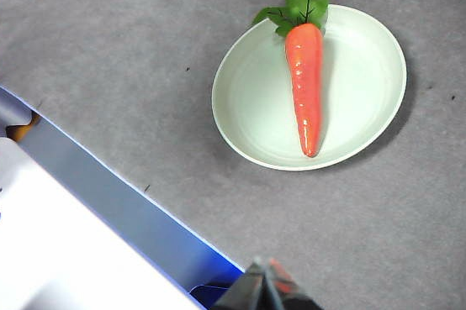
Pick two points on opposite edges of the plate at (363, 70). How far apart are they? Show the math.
Actual size ≈ 19.6 cm
Opposite edges: (213, 111), (405, 68)
Apparent size = √((405 − 213)² + (111 − 68)²) = 197 px
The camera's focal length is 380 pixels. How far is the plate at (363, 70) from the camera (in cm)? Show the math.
Distance from the camera = focal length × actual size / apparent size = 380 × 19.6 / 197 = 37.8 cm
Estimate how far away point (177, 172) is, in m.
0.418
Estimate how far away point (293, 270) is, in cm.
35.2
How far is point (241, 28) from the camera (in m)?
0.467
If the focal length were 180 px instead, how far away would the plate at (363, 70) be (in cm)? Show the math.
Distance from the camera = focal length × actual size / apparent size = 180 × 19.6 / 197 = 17.9 cm
